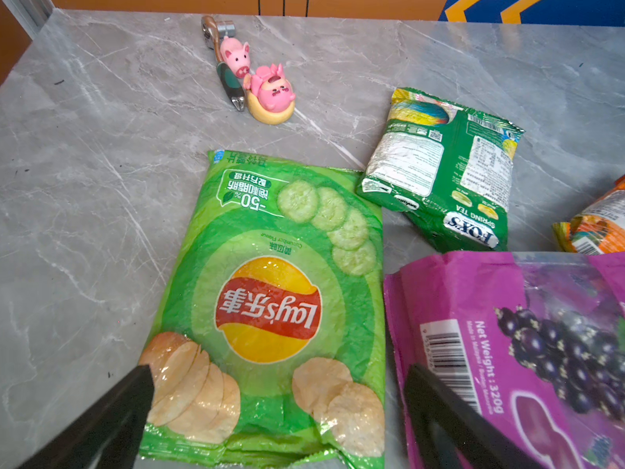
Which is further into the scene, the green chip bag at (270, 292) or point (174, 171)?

point (174, 171)

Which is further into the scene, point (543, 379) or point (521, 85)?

point (521, 85)

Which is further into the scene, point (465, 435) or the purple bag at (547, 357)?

purple bag at (547, 357)

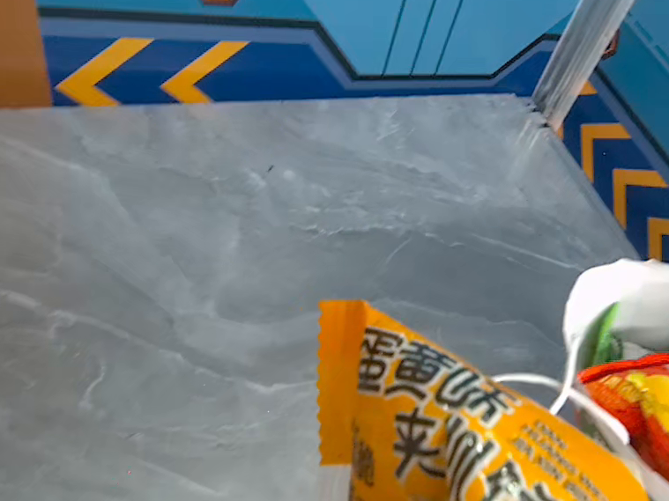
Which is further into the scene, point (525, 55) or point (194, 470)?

point (525, 55)

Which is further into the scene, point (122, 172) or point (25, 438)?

point (122, 172)

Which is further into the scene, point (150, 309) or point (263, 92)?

point (263, 92)

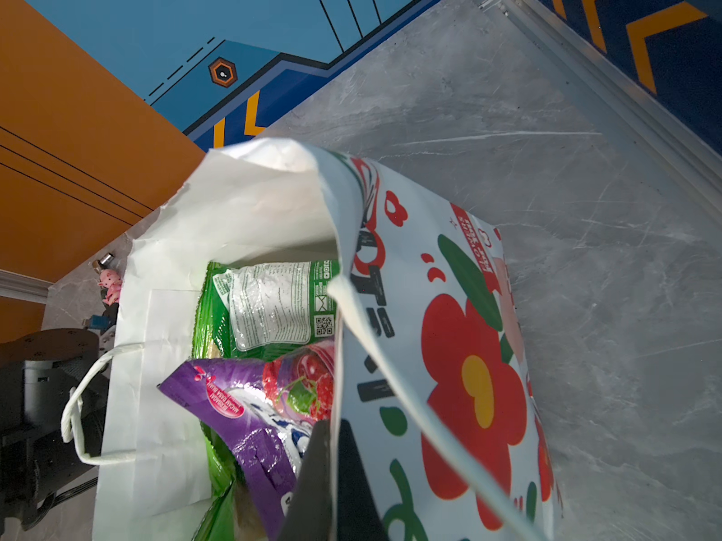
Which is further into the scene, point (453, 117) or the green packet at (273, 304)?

point (453, 117)

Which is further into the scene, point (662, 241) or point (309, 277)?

point (662, 241)

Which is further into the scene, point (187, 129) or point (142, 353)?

point (187, 129)

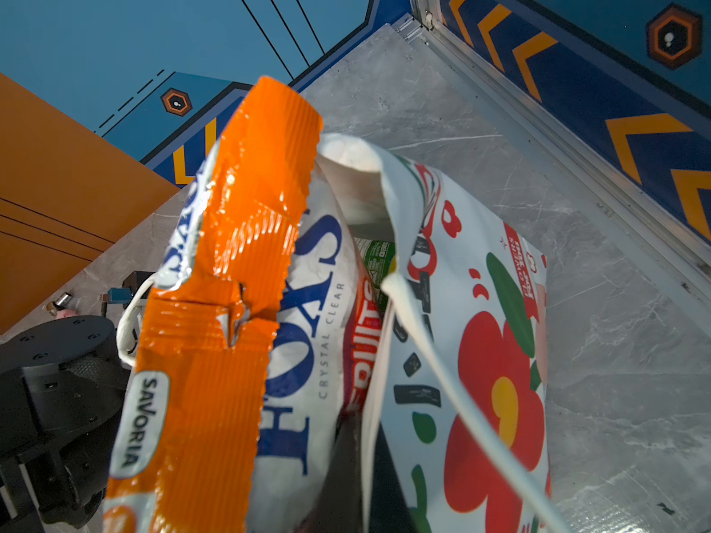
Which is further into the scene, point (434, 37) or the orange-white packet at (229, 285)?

point (434, 37)

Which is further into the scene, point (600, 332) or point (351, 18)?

point (351, 18)

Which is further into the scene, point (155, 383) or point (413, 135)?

point (413, 135)

